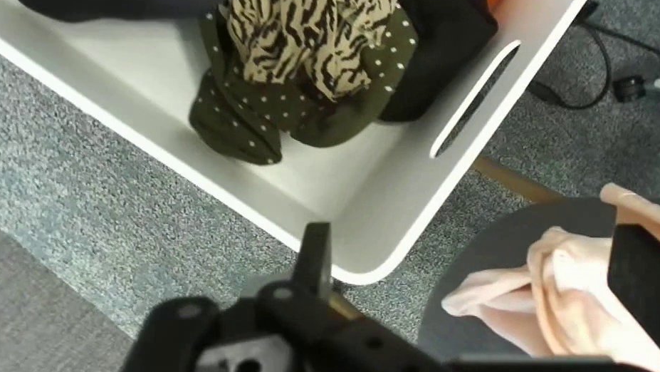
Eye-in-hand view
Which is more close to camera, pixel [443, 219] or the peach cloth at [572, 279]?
The peach cloth at [572, 279] is nearer the lens.
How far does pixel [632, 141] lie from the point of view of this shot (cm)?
Close to 126.0 cm.
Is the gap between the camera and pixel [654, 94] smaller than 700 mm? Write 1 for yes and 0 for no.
0
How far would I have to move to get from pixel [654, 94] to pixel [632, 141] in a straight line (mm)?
My estimate is 132 mm.
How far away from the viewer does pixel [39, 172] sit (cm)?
That's 111.0 cm.
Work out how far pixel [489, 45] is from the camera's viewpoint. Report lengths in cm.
Maybe 37.1 cm.
